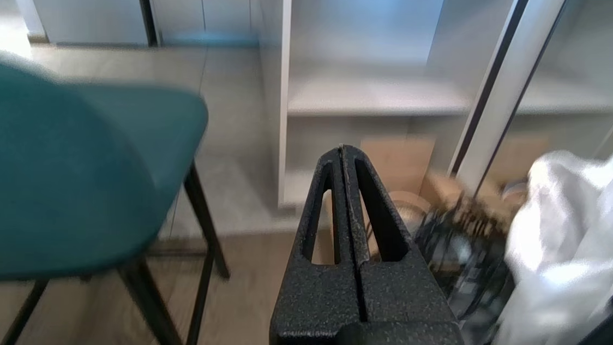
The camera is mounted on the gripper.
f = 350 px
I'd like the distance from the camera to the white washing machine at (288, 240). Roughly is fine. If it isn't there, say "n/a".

n/a

